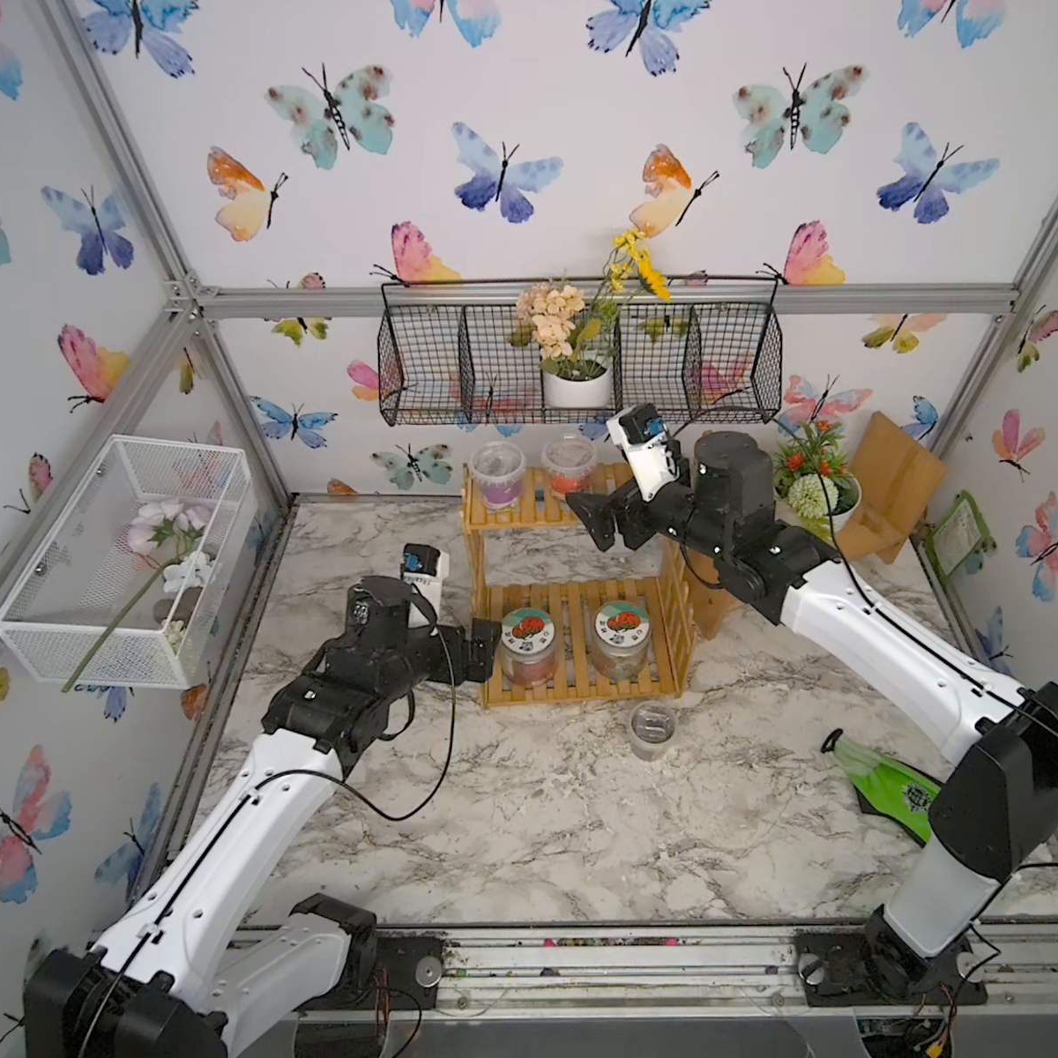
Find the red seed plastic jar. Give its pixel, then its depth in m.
(567, 462), 0.802 m
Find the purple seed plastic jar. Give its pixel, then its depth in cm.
(498, 467), 79.9 cm
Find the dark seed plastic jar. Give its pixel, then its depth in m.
(652, 725), 0.888 m
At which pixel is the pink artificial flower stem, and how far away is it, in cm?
(167, 531), 75.8 cm
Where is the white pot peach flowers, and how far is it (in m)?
(575, 336), 0.878 m
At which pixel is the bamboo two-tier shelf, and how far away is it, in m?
(617, 638), 0.919 m
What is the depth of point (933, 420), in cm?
114.3
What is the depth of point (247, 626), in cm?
111.8
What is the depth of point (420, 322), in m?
0.961
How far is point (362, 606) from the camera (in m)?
0.572
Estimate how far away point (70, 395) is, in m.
0.773
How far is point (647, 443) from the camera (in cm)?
65.3
